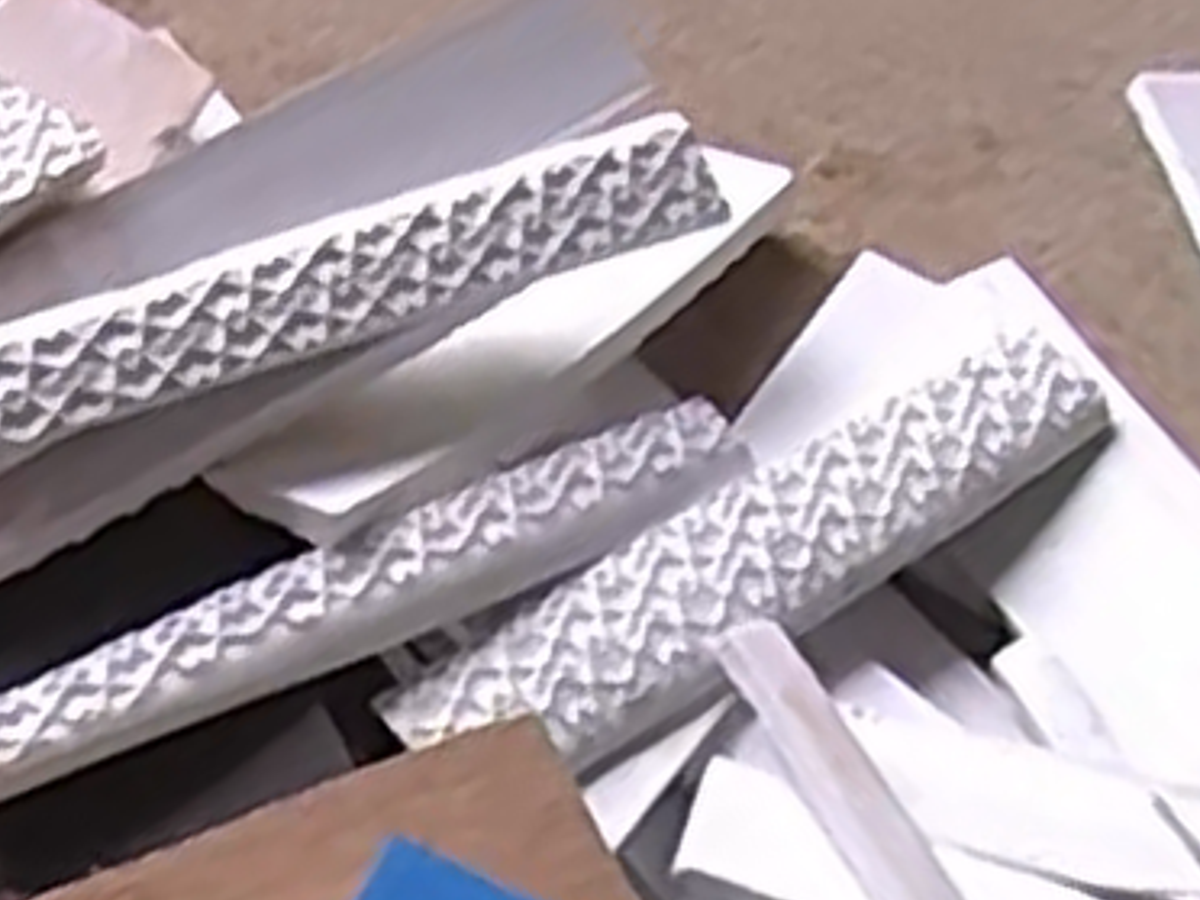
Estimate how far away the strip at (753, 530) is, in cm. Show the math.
Endpoints: (413, 748), (1057, 349)
True span ~ 24.0 cm
Span in pixels = sqrt((1057 - 413)**2 + (748 - 349)**2) = 758 px
Focal length ~ 2130 px
Depth = focal length * true span / span in pixels = 2130 * 24.0 / 758 = 67.4 cm
